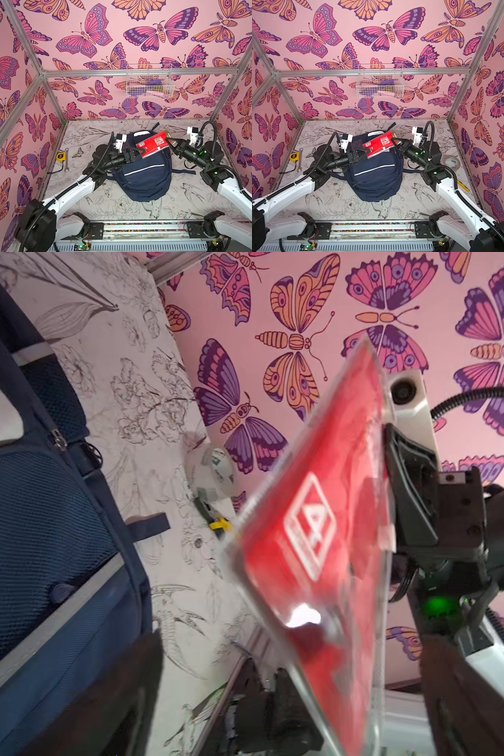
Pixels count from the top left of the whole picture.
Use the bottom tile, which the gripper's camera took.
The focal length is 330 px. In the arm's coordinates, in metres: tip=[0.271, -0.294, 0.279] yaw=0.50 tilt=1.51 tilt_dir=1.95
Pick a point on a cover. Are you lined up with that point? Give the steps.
Cover: at (322, 536)
Spot straight below the gripper: (287, 655)
Gap right in the picture ≈ -0.022 m (measured in the arm's xy plane; from this camera angle, the point appears right of the landing spot)
Gap up in the picture ≈ 0.016 m
Picture right, in the arm's axes = (cos(yaw), sin(yaw)) = (cos(0.50), sin(0.50)) = (0.878, 0.479)
Picture up, in the arm's axes = (-sin(yaw), cos(yaw)) = (-0.479, 0.878)
Move = gap right × picture right + gap up × picture up = -0.022 × (0.878, 0.479) + 0.016 × (-0.479, 0.878) = (-0.027, 0.004) m
Goal = tip + move = (0.271, -0.294) + (-0.027, 0.004) = (0.244, -0.290) m
Distance to move = √((-0.027)² + 0.004²) = 0.027 m
Lined up (within 0.02 m)? 0.027 ≥ 0.02, so no
